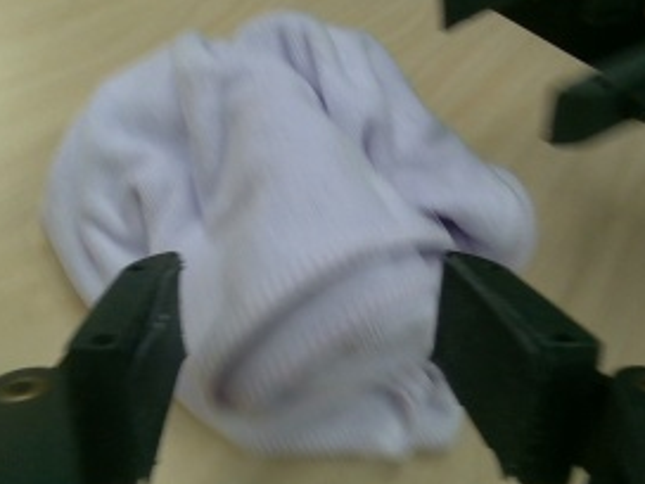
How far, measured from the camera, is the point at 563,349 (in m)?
0.07

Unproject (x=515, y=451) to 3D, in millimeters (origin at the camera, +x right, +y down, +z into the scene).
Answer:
(27, 30, 76)

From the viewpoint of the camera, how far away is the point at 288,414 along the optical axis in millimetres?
185

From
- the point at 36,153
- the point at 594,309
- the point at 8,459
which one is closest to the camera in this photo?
the point at 8,459

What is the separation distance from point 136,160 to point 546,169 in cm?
26.7

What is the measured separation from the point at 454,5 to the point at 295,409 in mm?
168

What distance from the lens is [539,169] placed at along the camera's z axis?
0.35 metres

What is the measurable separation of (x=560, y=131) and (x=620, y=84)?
1.8 cm

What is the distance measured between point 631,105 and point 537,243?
15.7cm

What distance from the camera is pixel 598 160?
379mm

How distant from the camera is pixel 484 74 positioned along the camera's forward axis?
0.41 metres

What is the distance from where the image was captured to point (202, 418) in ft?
0.62

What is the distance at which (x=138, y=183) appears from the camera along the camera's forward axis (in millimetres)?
198

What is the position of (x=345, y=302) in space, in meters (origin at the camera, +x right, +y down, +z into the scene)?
(0.007, 0.020, 0.167)

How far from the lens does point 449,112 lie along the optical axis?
36.1cm

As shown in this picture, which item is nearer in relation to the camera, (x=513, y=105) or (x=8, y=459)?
(x=8, y=459)

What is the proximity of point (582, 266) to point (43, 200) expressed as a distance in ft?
0.94

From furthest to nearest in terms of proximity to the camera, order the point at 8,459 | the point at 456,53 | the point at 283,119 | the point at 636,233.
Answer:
the point at 456,53, the point at 636,233, the point at 283,119, the point at 8,459

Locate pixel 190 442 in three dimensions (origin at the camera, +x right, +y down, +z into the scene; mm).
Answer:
(-49, 75, 184)

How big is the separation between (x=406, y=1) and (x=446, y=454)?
365 millimetres

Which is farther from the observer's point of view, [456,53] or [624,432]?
[456,53]

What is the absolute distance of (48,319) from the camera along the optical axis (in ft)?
0.63

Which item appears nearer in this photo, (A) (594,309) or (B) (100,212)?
(B) (100,212)
